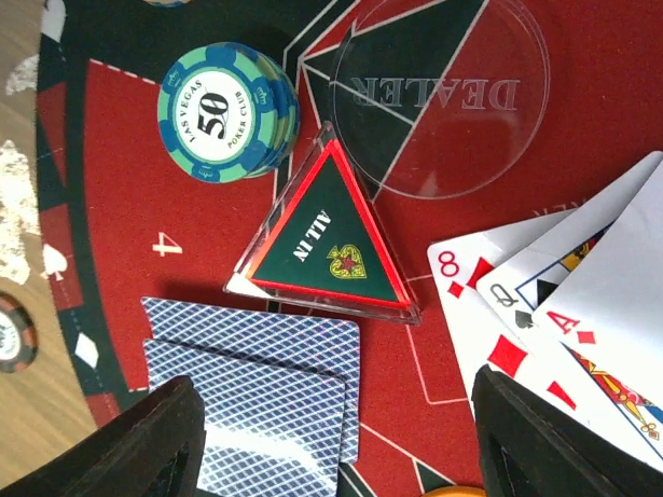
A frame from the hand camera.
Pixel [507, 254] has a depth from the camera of 12.7 cm.
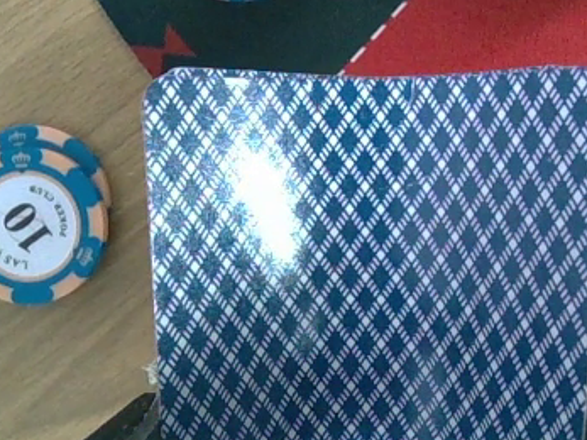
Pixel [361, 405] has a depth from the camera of 7.8 cm.
